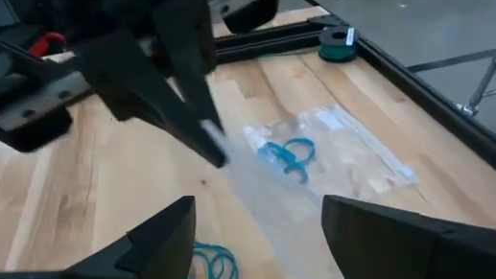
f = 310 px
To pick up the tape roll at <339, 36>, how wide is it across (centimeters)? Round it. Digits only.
5
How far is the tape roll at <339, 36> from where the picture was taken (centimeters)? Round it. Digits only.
54
